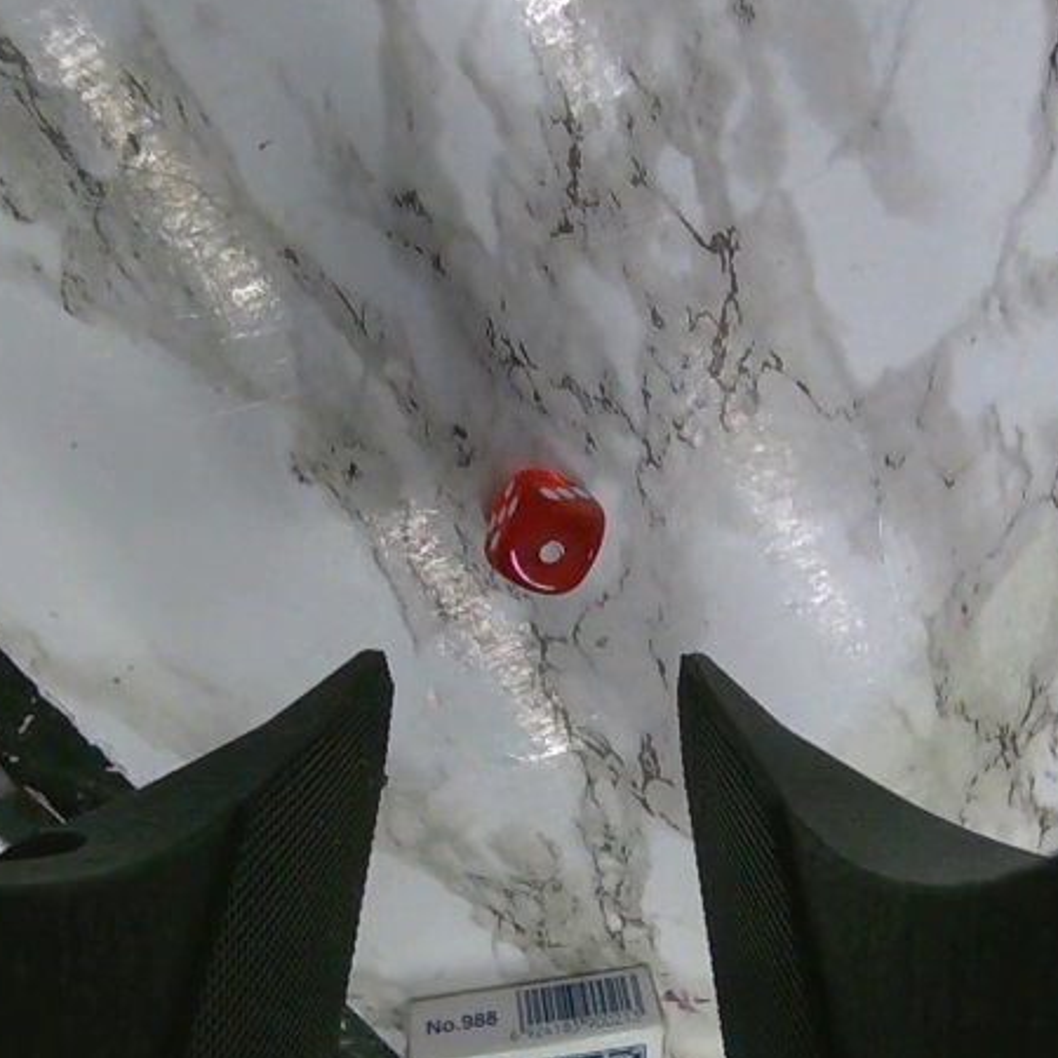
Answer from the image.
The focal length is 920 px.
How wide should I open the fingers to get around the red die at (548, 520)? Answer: around 2.1cm
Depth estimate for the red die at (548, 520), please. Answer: around 16.7cm
